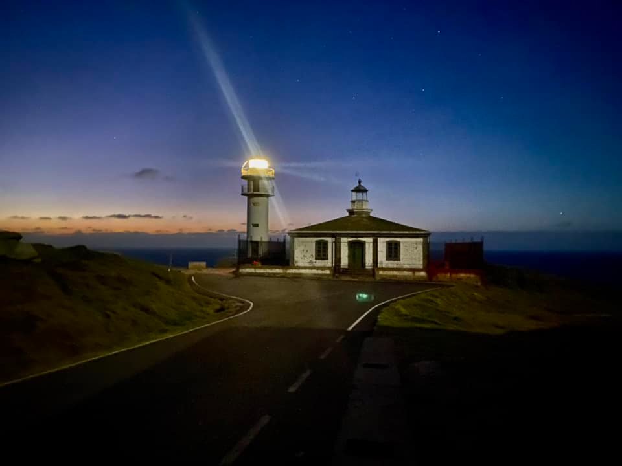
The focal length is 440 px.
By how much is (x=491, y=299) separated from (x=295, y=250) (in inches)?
607

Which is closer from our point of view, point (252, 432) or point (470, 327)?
point (252, 432)

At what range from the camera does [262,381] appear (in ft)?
27.4

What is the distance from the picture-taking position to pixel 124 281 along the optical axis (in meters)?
20.9

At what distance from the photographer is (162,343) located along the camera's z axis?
1198 cm

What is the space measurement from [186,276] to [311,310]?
44.0 feet

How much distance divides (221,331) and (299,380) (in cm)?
567

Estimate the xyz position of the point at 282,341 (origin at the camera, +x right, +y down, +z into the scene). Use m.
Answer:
(-0.80, 3.02, 12.17)

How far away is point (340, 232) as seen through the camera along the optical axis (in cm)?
3466

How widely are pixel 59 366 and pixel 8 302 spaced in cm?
640

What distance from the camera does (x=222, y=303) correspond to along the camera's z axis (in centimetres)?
2111

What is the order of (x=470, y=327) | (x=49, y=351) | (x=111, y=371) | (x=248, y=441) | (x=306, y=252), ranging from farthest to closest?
(x=306, y=252), (x=470, y=327), (x=49, y=351), (x=111, y=371), (x=248, y=441)

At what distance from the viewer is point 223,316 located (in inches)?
676

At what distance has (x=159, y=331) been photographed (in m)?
15.0

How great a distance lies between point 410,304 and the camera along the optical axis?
20125 mm

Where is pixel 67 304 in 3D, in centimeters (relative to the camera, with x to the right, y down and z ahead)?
(-864, 254, 1555)

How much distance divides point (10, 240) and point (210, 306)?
30.0 feet

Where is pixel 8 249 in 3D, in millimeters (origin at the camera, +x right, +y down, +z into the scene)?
(-12951, 708, 18766)

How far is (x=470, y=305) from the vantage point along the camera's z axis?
23.5 m

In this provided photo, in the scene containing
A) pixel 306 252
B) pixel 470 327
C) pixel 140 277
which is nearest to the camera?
pixel 470 327

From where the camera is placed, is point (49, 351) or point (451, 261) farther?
point (451, 261)

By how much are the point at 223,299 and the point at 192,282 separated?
21.9 feet

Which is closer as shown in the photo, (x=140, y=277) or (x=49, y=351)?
(x=49, y=351)
